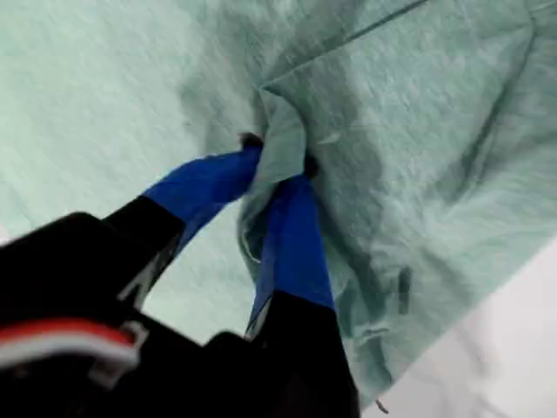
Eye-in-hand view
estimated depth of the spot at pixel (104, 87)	0.208 metres
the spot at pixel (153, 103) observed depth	0.200 metres
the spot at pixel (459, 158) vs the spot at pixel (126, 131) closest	the spot at pixel (459, 158)
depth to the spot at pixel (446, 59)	0.137 metres
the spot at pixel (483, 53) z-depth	0.132 metres
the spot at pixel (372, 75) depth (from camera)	0.146 metres
